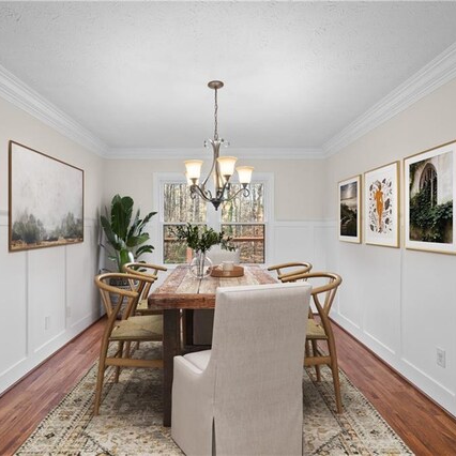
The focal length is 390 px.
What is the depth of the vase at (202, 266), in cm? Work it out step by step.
Opposite edges: (200, 251), (200, 278)
True size ≈ 22.2 cm
Apparent size = 278 − 251 = 27 px
Depth = focal length × true size / apparent size = 390 × 22.2 / 27 = 320.7 cm
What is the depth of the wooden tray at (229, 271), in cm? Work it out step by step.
Opposite edges: (210, 271), (244, 271)
True size ≈ 28.1 cm
Apparent size = 244 − 210 = 34 px
Depth = focal length × true size / apparent size = 390 × 28.1 / 34 = 322.3 cm
